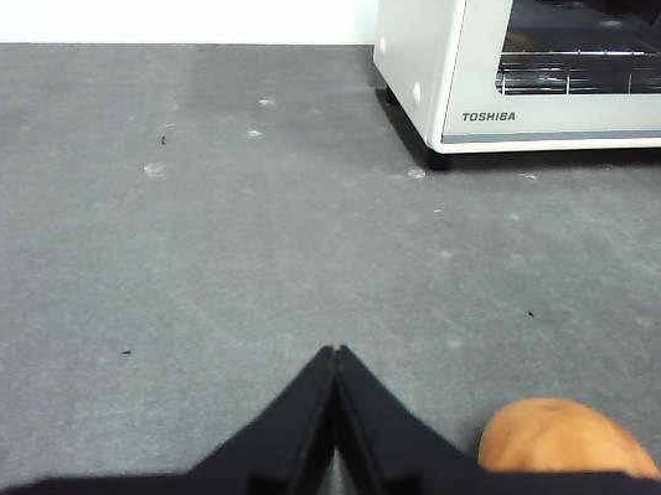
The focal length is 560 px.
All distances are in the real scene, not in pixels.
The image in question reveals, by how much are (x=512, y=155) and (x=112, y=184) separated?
1.079 feet

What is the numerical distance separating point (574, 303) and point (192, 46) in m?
0.554

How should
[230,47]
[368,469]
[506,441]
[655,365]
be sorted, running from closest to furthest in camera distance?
[368,469] < [506,441] < [655,365] < [230,47]

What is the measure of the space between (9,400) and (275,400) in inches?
8.32

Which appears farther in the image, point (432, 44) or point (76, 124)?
point (76, 124)

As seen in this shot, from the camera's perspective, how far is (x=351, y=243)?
0.371 m

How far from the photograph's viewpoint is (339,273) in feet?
1.131

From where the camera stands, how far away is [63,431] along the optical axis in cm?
24.6

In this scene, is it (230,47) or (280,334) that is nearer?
(280,334)

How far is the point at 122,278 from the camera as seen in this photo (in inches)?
13.02

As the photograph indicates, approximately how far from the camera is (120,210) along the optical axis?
0.389 m

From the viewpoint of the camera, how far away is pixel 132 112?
0.526 meters

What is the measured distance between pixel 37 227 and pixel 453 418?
0.284 metres

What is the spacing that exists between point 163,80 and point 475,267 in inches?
16.01

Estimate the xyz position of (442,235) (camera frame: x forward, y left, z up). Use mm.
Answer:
(385, -77, 9)

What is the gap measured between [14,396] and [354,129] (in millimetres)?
356

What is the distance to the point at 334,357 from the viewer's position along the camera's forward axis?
12.3 cm

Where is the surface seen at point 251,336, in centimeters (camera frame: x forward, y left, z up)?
(29.7, 4.2, -4.7)

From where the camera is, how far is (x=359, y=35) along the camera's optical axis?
74.7 centimetres

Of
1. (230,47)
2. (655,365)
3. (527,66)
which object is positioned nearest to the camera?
(655,365)

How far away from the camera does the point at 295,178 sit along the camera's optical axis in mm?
441

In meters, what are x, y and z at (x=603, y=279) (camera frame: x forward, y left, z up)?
(0.353, -0.171, -0.020)

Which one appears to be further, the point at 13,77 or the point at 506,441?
the point at 13,77
